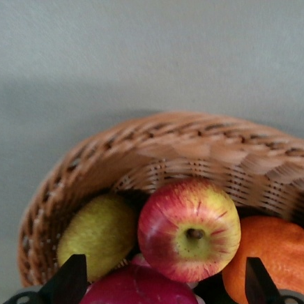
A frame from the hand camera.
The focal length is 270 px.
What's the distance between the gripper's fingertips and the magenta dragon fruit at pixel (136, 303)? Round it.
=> 3 cm in a straight line.
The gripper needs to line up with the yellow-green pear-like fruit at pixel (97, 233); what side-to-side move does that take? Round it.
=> 5 cm to the left, more or less.
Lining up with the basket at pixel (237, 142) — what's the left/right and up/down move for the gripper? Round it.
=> Move 4 cm to the right and 8 cm up.
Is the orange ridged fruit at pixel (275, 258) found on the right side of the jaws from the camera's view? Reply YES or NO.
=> YES
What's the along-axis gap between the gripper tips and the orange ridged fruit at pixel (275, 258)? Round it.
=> Approx. 2 cm.
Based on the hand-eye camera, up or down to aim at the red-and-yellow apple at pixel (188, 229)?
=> I'd say up.
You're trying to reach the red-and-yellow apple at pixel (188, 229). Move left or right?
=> Easy: right.
